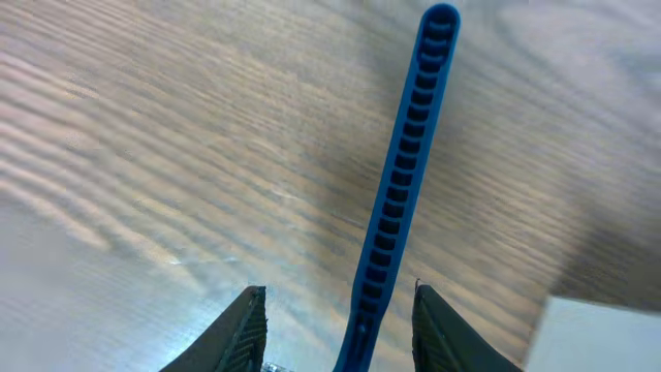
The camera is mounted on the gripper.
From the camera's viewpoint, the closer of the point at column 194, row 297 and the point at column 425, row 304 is the point at column 425, row 304.
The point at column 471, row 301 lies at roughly 194 millimetres from the camera.
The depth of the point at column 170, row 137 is 203 millimetres.
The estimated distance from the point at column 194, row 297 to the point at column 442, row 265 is 142 millimetres.
